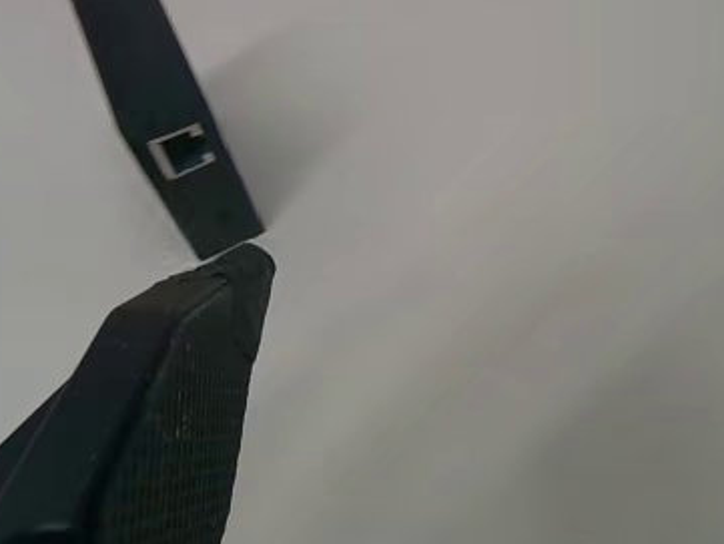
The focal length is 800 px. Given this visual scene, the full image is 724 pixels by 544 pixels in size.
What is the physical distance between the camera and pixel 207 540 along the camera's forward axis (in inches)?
3.24

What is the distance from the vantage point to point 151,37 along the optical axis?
0.178 metres

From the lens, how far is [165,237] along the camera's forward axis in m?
0.210

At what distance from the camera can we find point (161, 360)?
7.2 centimetres

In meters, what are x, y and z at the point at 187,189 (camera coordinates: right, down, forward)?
(-0.039, -0.019, 0.184)

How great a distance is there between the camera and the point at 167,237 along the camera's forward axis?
0.210 m

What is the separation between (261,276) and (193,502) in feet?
0.107

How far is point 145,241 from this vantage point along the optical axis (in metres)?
0.210

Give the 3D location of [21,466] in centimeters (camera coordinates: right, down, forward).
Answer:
(-2.6, 1.5, 6.4)

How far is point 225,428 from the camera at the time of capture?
0.288ft

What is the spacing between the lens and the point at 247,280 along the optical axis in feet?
0.316

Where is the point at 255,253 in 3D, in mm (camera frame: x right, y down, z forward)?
(-14, -2, 105)

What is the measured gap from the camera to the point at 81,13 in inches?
7.06
